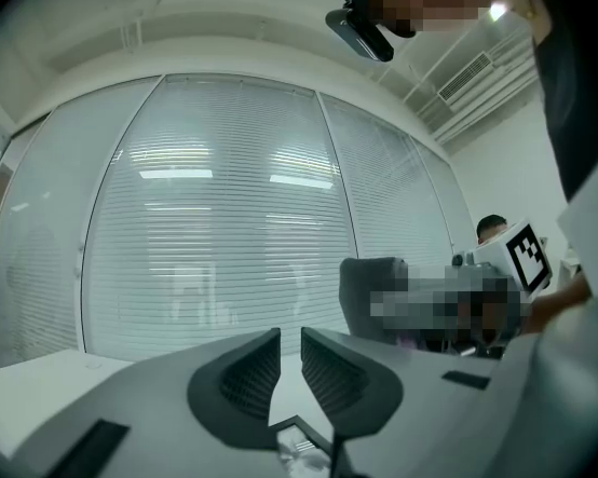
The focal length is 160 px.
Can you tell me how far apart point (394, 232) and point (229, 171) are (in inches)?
33.77

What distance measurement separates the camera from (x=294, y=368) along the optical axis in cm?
39.3

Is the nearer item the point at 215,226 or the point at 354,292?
the point at 354,292

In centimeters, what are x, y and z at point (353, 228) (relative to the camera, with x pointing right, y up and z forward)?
(24.7, 5.0, 72.4)

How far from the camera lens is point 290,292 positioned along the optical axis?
549mm

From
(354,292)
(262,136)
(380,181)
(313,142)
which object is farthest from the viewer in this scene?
(380,181)

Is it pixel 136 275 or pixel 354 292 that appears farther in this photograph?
pixel 136 275

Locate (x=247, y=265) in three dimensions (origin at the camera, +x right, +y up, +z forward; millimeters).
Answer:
(-171, -90, 520)

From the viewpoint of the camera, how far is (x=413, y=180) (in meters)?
1.087

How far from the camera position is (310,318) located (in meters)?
0.550

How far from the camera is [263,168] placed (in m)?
0.639

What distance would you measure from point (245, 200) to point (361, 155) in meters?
0.758

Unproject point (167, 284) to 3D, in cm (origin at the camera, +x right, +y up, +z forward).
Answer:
(-41.2, -14.1, 41.0)

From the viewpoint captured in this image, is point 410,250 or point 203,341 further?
point 410,250

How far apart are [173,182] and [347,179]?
77.3 cm

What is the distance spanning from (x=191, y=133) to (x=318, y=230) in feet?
2.302

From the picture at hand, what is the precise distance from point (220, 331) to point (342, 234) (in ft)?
1.946

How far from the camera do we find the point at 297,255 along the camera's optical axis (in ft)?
1.949

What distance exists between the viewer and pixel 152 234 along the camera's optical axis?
1.382ft

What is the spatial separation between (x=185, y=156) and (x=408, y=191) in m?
1.296

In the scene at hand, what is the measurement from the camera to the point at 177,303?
40.7cm

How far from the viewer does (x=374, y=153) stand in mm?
977

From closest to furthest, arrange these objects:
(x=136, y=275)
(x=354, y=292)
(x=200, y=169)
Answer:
(x=354, y=292) < (x=136, y=275) < (x=200, y=169)
